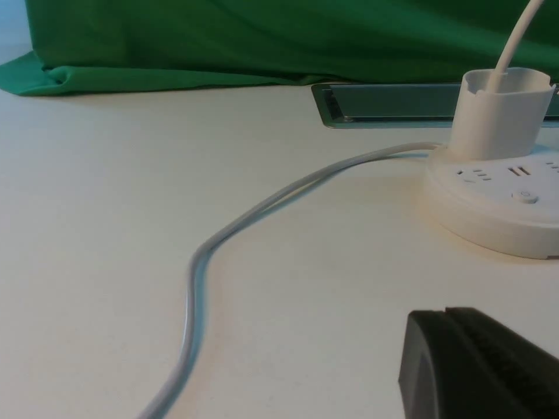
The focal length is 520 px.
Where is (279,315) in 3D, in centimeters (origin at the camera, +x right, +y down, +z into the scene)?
(0.0, 6.3, 31.0)

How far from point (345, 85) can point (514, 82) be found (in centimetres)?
22.3

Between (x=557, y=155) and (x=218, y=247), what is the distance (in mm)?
276

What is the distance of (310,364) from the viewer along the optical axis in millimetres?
282

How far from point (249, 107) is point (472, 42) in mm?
252

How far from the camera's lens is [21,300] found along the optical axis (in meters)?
0.31

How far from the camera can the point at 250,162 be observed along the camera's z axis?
1.503ft

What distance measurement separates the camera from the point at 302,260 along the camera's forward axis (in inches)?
13.88

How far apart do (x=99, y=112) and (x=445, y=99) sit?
0.36 m

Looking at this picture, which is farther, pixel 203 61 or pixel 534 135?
pixel 203 61

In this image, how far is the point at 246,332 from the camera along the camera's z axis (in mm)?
298

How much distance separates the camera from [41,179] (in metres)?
0.42

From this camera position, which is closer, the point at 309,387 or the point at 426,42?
the point at 309,387

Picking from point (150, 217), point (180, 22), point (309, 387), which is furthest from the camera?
point (180, 22)

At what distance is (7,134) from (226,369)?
34.2cm

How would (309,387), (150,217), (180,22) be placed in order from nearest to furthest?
(309,387), (150,217), (180,22)

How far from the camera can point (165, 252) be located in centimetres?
35.2

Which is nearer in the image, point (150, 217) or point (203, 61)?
point (150, 217)

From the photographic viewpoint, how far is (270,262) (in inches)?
13.77

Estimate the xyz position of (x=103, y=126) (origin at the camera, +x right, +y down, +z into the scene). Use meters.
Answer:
(-0.171, -0.081, 0.502)

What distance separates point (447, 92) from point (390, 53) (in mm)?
76

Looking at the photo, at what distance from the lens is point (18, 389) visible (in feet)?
0.85

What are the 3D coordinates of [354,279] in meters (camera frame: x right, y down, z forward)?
(0.048, 0.045, 0.340)
